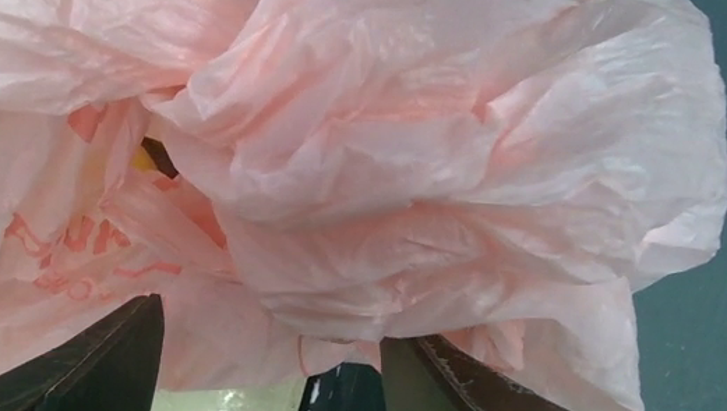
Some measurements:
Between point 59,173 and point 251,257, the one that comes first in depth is point 251,257.
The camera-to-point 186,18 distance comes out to 0.09m.
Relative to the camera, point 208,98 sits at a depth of 0.08m.
